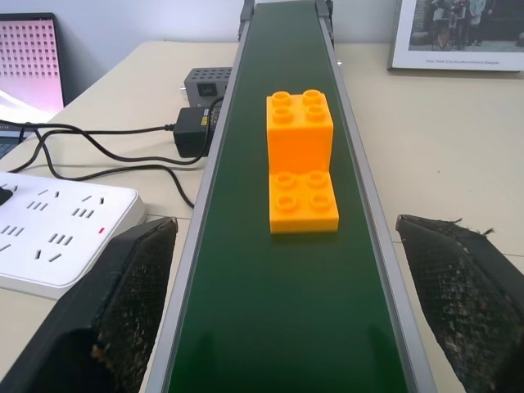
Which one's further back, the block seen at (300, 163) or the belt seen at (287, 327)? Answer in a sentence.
Checking the block seen at (300, 163) against the belt seen at (287, 327), the farther from the camera turns out to be the block.

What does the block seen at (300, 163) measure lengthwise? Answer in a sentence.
The estimated length of the block seen at (300, 163) is 6.8 cm.

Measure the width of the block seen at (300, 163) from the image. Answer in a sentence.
Edge to edge, the block seen at (300, 163) spans 2.9 cm.

